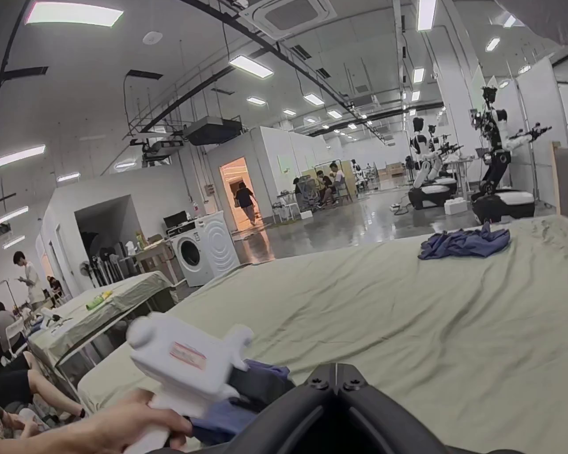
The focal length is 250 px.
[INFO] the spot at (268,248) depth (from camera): 4.709 metres
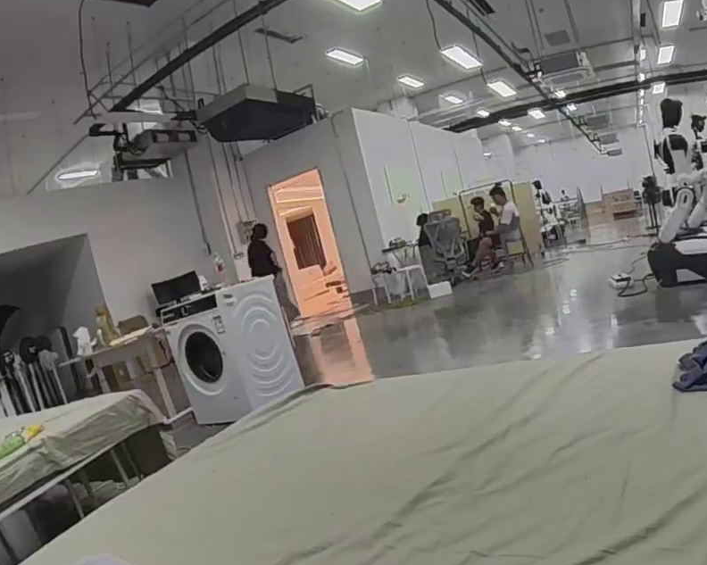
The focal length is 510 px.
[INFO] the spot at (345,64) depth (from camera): 8.362 metres
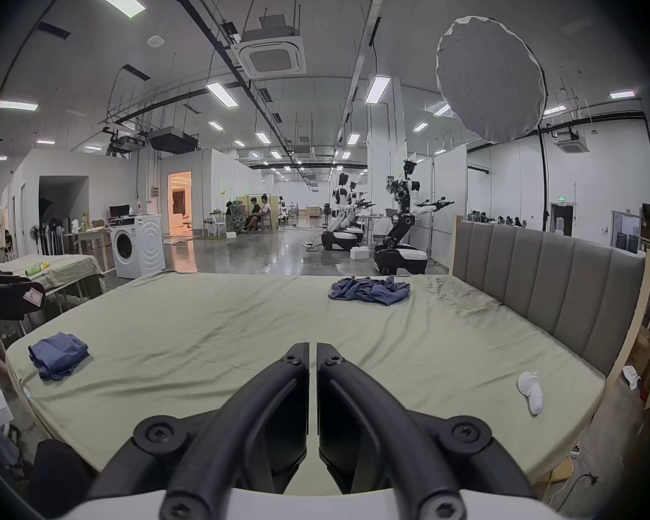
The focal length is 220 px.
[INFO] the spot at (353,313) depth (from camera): 0.770 metres
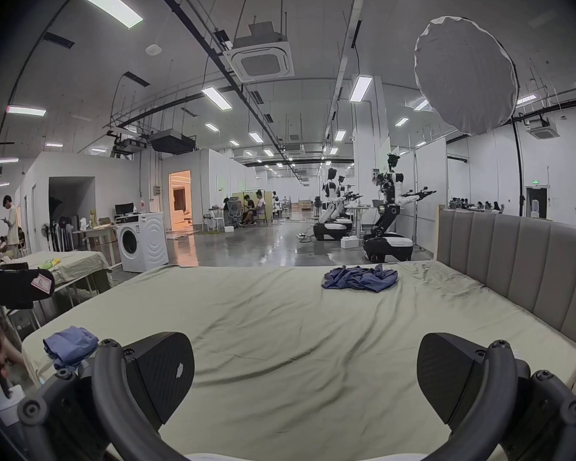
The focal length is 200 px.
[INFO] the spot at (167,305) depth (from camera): 0.715 metres
